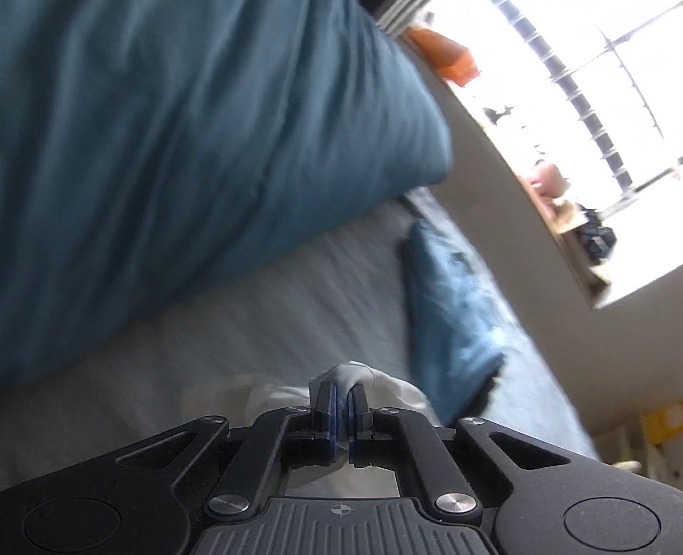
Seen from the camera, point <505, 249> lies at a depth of 4.9 ft.
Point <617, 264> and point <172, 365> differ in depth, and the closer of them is point <172, 365>.
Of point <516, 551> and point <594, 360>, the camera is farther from point <594, 360>.
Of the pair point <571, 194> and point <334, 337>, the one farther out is point <571, 194>.
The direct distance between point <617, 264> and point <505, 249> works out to 2.3 ft.
